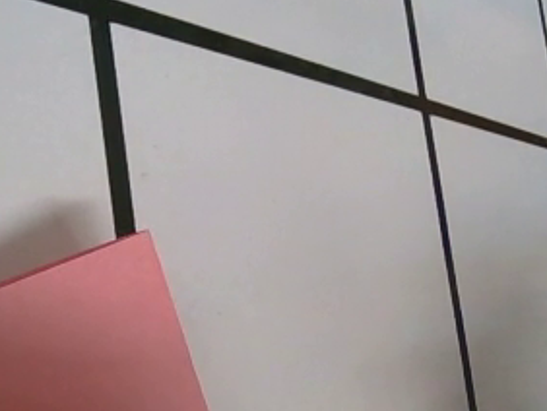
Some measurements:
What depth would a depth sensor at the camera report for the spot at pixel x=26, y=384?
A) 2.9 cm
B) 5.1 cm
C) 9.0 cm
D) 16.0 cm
C
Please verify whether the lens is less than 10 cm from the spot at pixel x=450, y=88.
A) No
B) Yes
A
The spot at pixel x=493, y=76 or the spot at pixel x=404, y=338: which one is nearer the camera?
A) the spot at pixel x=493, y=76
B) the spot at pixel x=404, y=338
B
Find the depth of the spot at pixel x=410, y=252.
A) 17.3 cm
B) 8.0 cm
A
